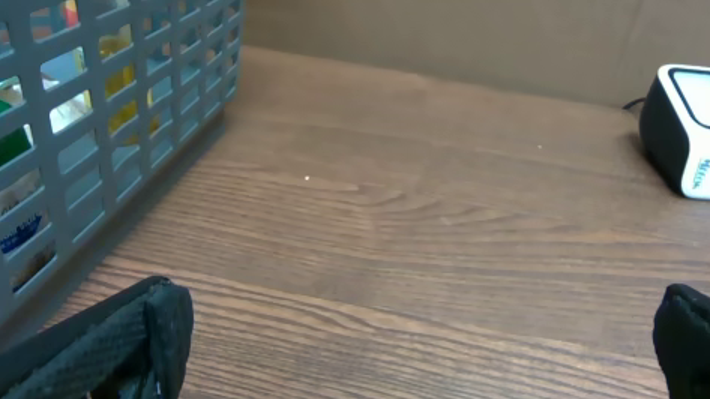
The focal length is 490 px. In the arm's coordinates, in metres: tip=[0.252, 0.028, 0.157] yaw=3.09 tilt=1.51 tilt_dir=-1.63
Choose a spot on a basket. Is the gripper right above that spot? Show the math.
Basket: pixel (102, 72)
Where the gripper would land: below the picture
Error right in the picture: about -0.161 m
Error up in the picture: about 0.171 m
Picture right, in the arm's axes = (cos(yaw), sin(yaw)) = (cos(3.09), sin(3.09)) = (-0.999, 0.052)
Picture up, in the arm's axes = (-sin(yaw), cos(yaw)) = (-0.052, -0.999)
Move = error right * picture right + error up * picture up = -0.161 * (-0.999, 0.052) + 0.171 * (-0.052, -0.999) = (0.152, -0.179) m
Target = tip + move = (0.252, 0.028) + (0.152, -0.179) = (0.404, -0.151) m
Distance to move = sqrt(0.152^2 + (-0.179)^2) = 0.235 m
Lined up (within 0.02 m)? 0.235 >= 0.02, so no
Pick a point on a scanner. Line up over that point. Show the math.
Scanner: pixel (707, 132)
Where the gripper would land: below the picture
Error right in the picture: about 0.278 m
Error up in the picture: about 0.316 m
Picture right, in the arm's axes = (cos(yaw), sin(yaw)) = (cos(3.09), sin(3.09)) = (-0.999, 0.052)
Picture up, in the arm's axes = (-sin(yaw), cos(yaw)) = (-0.052, -0.999)
Move = error right * picture right + error up * picture up = 0.278 * (-0.999, 0.052) + 0.316 * (-0.052, -0.999) = (-0.294, -0.301) m
Target = tip + move = (0.252, 0.028) + (-0.294, -0.301) = (-0.042, -0.273) m
Distance to move = sqrt((-0.294)^2 + (-0.301)^2) = 0.421 m
Lined up already (within 0.02 m)? 0.421 >= 0.02, so no
